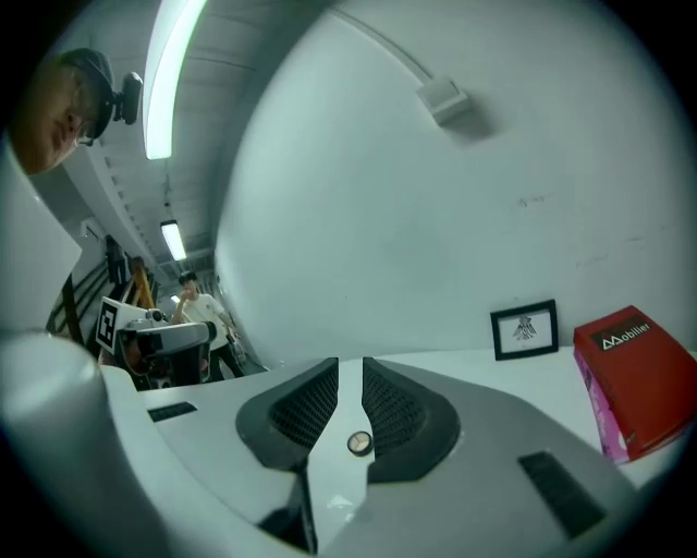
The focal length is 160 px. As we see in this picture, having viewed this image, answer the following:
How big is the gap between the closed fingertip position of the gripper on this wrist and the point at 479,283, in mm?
370

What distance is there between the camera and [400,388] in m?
0.07

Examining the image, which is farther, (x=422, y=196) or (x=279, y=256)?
(x=279, y=256)

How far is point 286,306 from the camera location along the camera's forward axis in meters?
0.96

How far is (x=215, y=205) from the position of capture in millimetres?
1625

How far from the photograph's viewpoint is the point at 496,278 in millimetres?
288

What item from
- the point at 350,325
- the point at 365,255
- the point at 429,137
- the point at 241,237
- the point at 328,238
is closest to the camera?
the point at 429,137

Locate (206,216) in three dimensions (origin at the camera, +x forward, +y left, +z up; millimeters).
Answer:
(1888, 2103, 916)

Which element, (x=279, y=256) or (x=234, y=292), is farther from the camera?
(x=234, y=292)

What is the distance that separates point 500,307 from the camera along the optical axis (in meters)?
0.29

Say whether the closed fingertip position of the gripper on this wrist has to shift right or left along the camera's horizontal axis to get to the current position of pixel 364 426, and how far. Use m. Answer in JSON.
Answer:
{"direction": "right", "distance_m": 0.040}

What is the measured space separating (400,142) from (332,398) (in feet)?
1.63

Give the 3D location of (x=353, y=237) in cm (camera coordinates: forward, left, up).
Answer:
(50.7, -1.4, 13.0)

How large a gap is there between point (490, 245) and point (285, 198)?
0.76m

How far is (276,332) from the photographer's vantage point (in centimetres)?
125.7

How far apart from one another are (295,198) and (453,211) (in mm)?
583

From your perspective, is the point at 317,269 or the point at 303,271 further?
the point at 303,271

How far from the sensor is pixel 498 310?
11.66 inches

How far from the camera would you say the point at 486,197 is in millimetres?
258

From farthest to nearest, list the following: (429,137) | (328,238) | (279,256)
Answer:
(279,256)
(328,238)
(429,137)

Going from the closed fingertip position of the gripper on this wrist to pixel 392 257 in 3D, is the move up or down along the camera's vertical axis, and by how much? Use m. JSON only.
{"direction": "up", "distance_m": 0.110}

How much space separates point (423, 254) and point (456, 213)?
12.5 centimetres

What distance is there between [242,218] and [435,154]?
129.9cm

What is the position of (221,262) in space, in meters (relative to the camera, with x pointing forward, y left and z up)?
(2.086, 1.897, 0.243)

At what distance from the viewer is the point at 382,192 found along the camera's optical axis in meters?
0.40

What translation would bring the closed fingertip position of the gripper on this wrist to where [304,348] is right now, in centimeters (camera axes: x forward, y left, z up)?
(87.7, 27.7, -39.3)

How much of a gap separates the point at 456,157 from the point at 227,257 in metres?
2.28
